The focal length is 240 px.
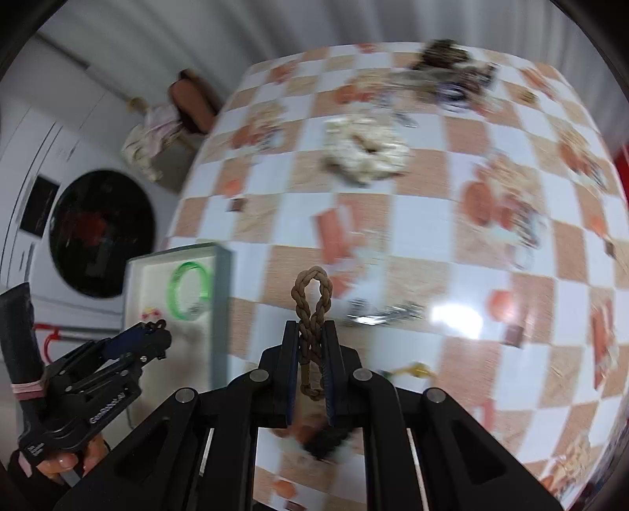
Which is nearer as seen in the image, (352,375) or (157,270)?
(352,375)

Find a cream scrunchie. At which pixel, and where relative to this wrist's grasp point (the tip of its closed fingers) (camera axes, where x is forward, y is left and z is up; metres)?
[365, 155], offset (0.085, -0.055, 0.147)

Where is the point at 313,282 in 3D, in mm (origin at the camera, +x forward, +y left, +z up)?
(245, -5, -14)

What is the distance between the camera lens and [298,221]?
0.268 metres

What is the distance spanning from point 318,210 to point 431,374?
20.5cm

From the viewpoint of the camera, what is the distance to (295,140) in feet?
0.992

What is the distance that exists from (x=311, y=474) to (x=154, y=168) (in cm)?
101.4

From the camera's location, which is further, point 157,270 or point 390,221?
point 157,270

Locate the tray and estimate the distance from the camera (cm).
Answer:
[157,275], 33.3 cm

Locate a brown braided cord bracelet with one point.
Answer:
(311, 298)

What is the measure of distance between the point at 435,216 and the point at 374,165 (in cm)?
8.1

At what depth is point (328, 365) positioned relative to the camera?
0.083 meters

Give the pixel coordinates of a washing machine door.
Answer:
(100, 232)

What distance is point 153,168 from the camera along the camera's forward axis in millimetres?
736

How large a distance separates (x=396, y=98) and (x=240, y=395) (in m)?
0.371

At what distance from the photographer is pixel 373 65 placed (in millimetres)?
297

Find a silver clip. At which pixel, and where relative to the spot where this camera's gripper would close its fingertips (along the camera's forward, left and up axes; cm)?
[383,312], offset (8.4, -6.8, -0.4)

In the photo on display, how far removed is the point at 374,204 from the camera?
24.0 centimetres

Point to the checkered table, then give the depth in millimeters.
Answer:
(413, 204), 225 millimeters

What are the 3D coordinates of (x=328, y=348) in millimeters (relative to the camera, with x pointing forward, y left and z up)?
(94, -8, -33)

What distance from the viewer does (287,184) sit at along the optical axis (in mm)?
287

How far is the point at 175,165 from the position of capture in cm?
114.6

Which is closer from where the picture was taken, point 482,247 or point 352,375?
point 352,375
